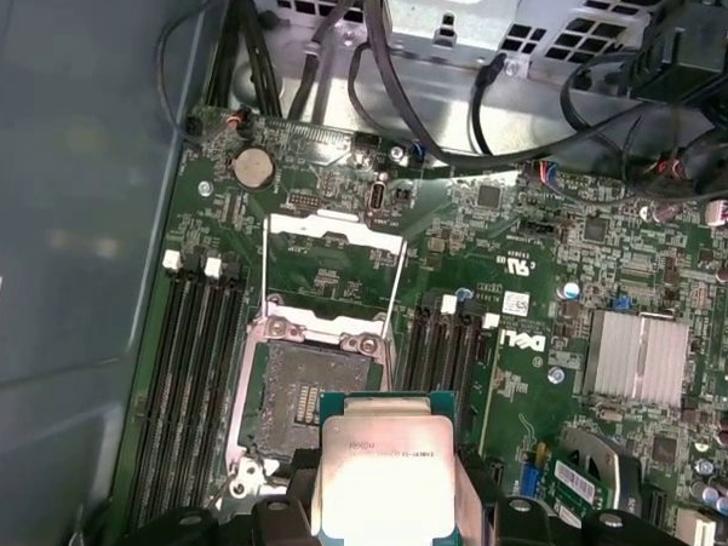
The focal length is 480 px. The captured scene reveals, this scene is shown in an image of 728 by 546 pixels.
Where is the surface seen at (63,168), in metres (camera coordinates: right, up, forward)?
(-0.103, 0.036, 0.163)

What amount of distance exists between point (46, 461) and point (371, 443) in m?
0.13

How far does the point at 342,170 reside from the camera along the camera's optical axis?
0.25 meters

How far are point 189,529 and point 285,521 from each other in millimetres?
20

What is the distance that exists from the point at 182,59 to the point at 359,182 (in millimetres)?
107

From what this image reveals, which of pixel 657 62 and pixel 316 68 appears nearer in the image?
pixel 657 62

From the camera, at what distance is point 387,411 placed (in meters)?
0.16

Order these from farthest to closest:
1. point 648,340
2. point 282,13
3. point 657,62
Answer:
point 282,13 → point 648,340 → point 657,62

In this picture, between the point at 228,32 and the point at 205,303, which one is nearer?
the point at 205,303

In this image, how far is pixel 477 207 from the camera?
25.2 cm

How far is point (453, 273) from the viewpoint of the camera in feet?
0.82

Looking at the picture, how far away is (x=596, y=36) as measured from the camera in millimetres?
239

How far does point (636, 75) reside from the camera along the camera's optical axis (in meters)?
0.20

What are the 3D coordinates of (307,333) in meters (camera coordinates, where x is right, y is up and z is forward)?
(-0.028, -0.030, 0.239)

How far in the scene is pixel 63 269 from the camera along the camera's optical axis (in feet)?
0.57

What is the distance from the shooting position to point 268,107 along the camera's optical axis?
0.868 feet

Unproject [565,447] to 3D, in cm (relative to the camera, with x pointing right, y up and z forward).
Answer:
(9.1, -7.9, 21.7)

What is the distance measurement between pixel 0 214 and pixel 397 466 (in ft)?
0.46

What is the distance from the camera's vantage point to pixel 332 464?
5.94 inches

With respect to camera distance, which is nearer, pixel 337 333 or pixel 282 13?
pixel 337 333

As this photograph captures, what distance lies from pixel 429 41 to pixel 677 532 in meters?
0.27

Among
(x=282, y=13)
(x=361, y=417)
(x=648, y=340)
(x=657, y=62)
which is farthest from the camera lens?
(x=282, y=13)

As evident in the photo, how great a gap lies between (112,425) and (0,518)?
7.0 centimetres
